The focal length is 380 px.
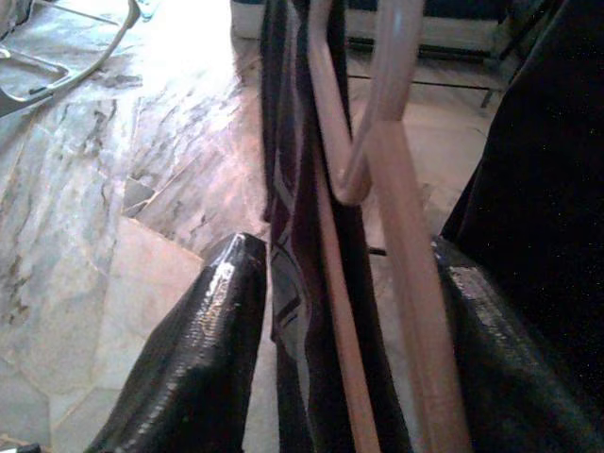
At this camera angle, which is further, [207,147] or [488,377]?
[207,147]

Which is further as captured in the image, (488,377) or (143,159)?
(143,159)

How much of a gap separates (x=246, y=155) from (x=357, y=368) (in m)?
1.003

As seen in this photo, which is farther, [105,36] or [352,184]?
[105,36]

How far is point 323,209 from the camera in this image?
3.39 inches

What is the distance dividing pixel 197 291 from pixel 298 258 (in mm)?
26

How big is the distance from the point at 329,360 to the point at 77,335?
857 mm

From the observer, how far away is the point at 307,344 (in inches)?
3.55

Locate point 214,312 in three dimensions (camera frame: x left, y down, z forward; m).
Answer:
(0.015, 0.016, 0.066)

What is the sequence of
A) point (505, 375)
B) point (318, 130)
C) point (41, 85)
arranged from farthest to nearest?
point (41, 85) → point (318, 130) → point (505, 375)

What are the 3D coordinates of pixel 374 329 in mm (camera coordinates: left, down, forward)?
(-15, 23, 82)

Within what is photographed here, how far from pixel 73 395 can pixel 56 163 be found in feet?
1.995

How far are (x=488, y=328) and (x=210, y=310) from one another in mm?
47

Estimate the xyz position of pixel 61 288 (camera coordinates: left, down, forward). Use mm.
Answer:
(525, 146, 832)

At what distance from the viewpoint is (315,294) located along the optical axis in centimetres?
8.7

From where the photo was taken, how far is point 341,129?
8.4 cm

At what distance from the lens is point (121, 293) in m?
0.828

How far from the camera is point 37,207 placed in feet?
3.088

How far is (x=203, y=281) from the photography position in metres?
0.074

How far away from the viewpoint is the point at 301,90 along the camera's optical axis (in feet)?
0.308

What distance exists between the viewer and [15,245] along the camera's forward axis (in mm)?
883

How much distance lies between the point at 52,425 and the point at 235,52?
1131 mm

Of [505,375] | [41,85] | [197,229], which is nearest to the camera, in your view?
[505,375]
